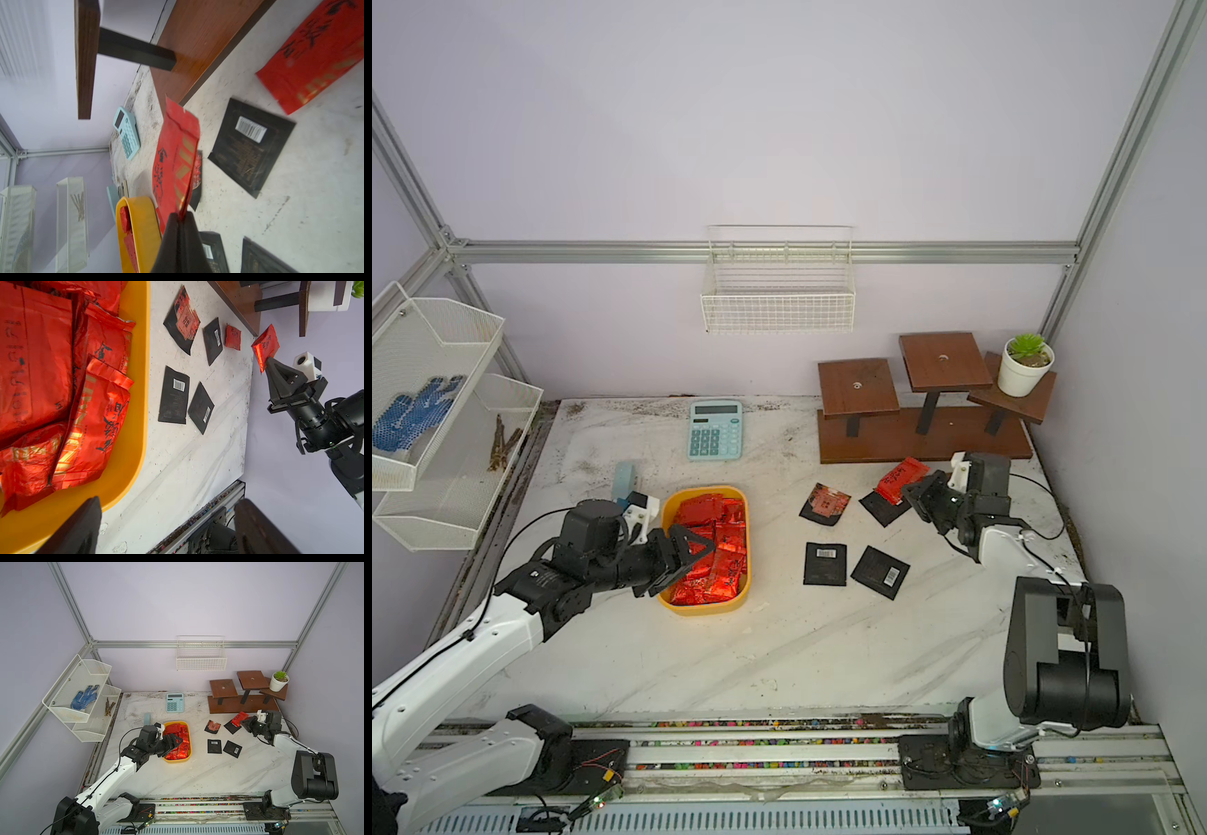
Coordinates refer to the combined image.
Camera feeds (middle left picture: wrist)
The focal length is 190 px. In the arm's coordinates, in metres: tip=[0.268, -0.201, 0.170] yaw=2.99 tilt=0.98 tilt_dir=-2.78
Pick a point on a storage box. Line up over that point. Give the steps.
Storage box: pixel (141, 399)
Spot straight below the gripper: (71, 462)
Gap right in the image ≈ 0.064 m
Gap up in the image ≈ 0.048 m
Image right, in the arm's axes = (cos(yaw), sin(yaw)) = (cos(2.99), sin(2.99)) = (-0.989, 0.151)
Image up, in the arm's axes = (-sin(yaw), cos(yaw)) = (-0.151, -0.989)
Move = gap right × image right + gap up × image up = 0.064 × (-0.989, 0.151) + 0.048 × (-0.151, -0.989) = (-0.071, -0.038) m
Goal = tip + move = (0.268, -0.201) + (-0.071, -0.038) = (0.197, -0.239) m
Distance to move = √((-0.071)² + (-0.038)²) = 0.081 m
Lined up before the move (within 0.02 m)? 0.081 ≥ 0.02, so no
